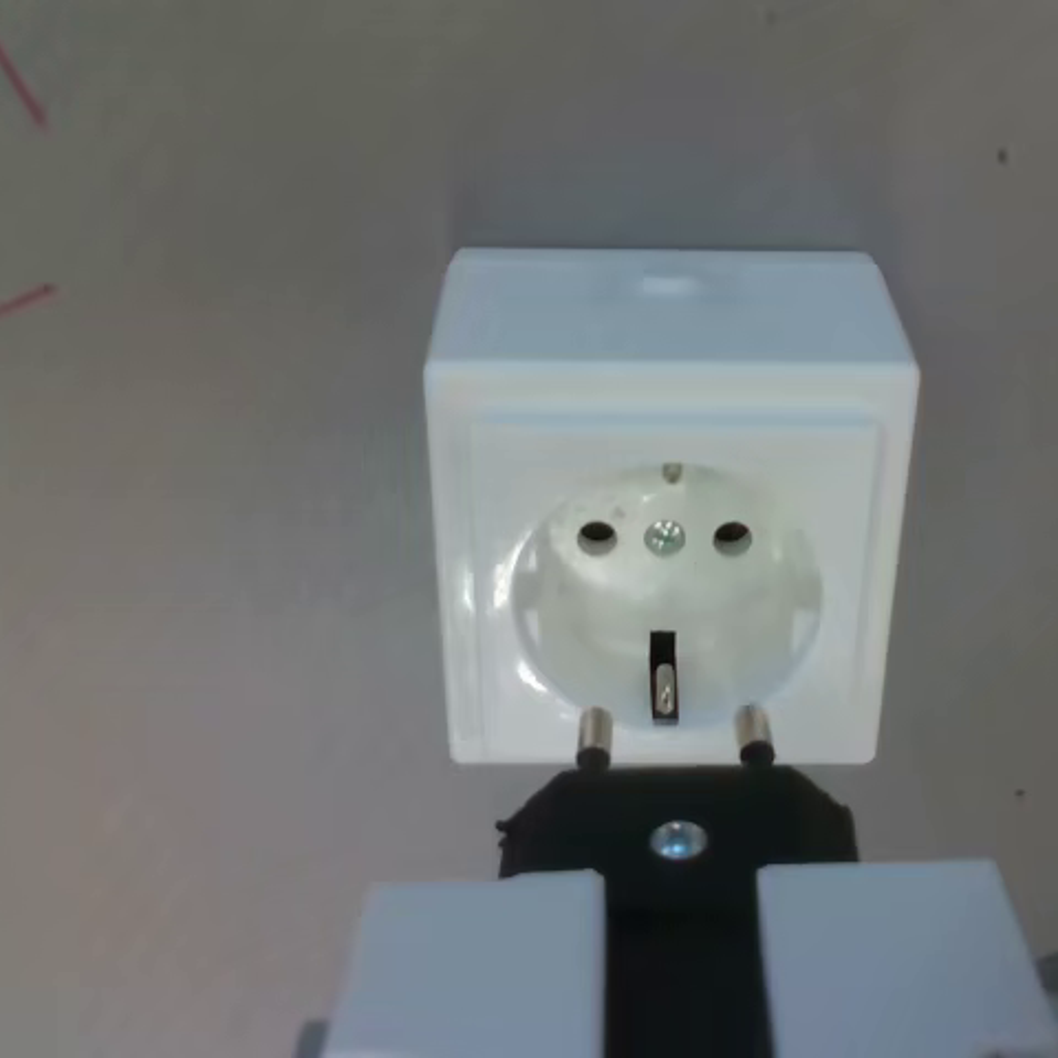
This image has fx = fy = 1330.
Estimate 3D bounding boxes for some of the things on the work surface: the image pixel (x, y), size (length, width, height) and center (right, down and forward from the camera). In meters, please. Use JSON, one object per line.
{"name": "white power socket", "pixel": [668, 488], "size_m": [0.059, 0.058, 0.052], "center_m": [0.019, -0.006, 0.190]}

